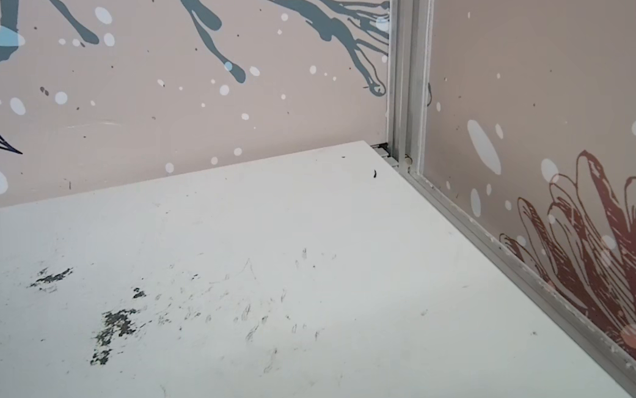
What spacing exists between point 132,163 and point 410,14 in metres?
0.352

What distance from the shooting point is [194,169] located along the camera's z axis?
0.506 meters

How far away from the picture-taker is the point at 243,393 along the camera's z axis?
24.1cm

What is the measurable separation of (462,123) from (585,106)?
0.523 feet

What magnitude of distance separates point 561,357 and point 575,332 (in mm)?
85

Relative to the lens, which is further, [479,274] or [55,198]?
[55,198]

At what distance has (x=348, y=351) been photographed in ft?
0.852

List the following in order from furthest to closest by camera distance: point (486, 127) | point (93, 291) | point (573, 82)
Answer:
point (486, 127) → point (93, 291) → point (573, 82)

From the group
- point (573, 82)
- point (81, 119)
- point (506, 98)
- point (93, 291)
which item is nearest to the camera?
point (573, 82)

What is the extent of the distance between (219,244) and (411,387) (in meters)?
0.204

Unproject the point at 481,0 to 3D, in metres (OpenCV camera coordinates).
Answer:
(0.150, -0.169, 0.374)

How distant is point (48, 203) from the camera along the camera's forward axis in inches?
17.53

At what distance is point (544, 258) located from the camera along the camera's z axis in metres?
0.353

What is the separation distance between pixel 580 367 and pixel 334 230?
212 mm

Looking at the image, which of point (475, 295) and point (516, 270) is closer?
point (475, 295)

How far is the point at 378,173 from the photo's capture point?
1.502ft

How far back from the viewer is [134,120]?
468 mm

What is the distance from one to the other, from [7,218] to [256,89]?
276 millimetres

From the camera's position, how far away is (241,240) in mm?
369

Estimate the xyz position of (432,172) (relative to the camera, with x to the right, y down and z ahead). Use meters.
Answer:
(0.150, -0.031, 0.525)

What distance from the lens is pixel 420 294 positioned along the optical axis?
296 mm

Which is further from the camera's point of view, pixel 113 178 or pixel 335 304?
pixel 113 178

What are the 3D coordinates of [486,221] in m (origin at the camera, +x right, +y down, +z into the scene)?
(0.182, 0.024, 0.430)
